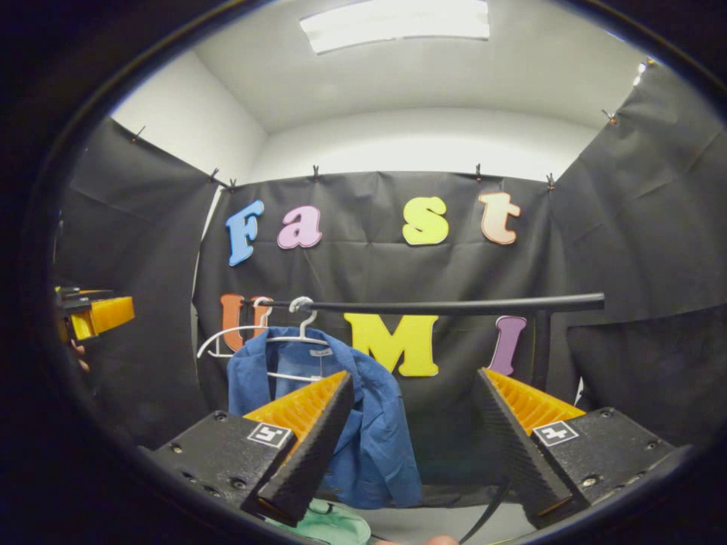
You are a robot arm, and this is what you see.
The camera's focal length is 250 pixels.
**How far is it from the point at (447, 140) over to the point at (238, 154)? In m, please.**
1.84

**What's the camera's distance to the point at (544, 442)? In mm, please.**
50

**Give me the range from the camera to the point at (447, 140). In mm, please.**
1601

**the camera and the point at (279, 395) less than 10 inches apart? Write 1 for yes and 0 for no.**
0

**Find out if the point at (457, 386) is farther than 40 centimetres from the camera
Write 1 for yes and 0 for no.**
1

